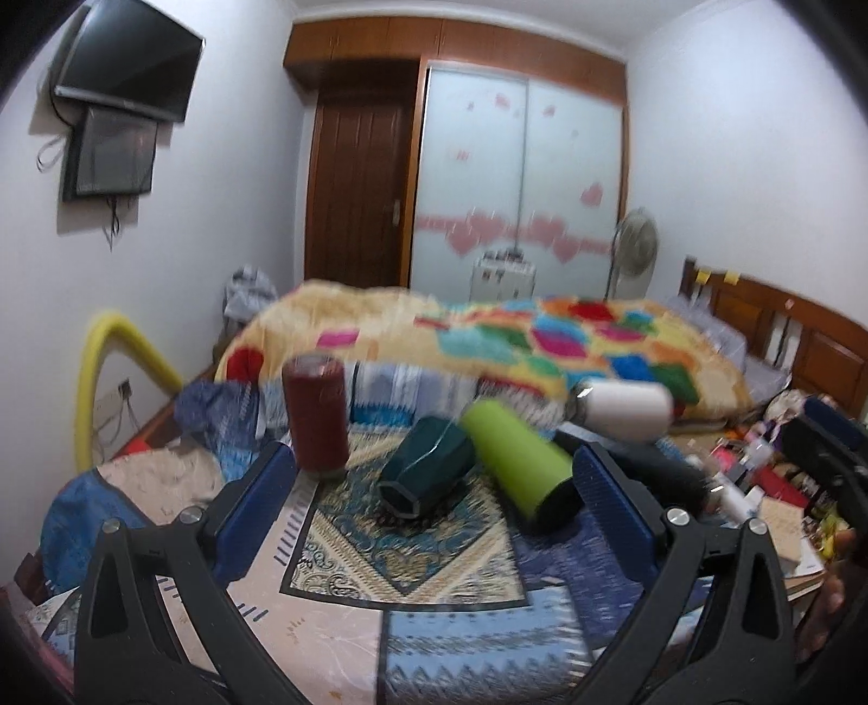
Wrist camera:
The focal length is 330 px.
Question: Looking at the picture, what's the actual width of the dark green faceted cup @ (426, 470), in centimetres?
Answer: Approximately 6.3 centimetres.

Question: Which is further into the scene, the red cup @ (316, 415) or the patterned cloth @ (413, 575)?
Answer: The red cup, by depth.

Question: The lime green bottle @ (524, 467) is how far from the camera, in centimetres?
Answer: It's 28.0 centimetres away.

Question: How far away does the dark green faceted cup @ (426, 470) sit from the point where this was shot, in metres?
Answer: 0.269 metres or so.

